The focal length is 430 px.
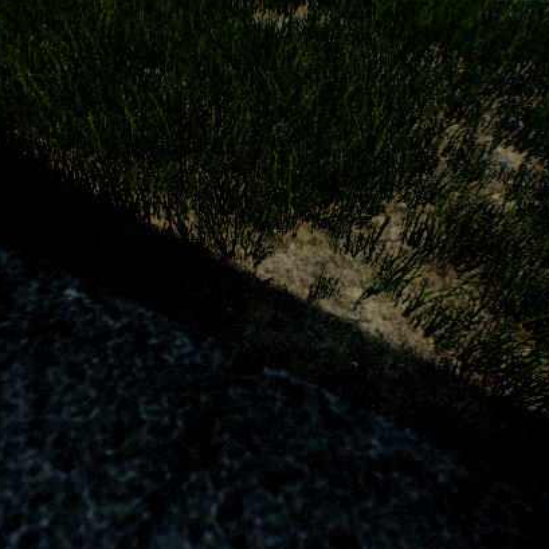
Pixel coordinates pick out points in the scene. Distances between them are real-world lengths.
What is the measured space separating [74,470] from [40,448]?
7.5 inches

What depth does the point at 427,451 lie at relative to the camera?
7.18 feet

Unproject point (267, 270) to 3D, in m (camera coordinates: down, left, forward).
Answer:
(-0.04, 0.08, 3.67)

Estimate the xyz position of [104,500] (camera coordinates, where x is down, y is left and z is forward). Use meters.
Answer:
(0.96, 0.73, 1.79)

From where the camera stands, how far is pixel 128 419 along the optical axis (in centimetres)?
202

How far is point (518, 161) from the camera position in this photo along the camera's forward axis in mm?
5349

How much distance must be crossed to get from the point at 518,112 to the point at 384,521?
227 inches

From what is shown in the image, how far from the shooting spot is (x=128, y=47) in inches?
227

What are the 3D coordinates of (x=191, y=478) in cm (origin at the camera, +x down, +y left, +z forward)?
(90, 38, 191)

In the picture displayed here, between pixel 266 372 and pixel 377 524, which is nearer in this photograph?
pixel 377 524

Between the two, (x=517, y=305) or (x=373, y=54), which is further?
(x=373, y=54)

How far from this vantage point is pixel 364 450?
2.14m

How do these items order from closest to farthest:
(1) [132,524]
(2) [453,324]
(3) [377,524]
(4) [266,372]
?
(1) [132,524], (3) [377,524], (4) [266,372], (2) [453,324]

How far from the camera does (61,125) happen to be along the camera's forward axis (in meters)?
3.84

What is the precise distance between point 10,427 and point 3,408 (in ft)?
0.35

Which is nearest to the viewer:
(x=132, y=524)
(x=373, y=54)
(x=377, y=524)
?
(x=132, y=524)

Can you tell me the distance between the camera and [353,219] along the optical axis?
407 centimetres

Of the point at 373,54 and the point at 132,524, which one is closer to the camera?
the point at 132,524

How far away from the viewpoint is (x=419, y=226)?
3.94 meters

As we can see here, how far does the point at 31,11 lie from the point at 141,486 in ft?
22.3

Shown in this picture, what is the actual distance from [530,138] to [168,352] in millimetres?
4976

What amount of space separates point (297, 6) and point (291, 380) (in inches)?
297

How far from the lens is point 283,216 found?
4139 mm
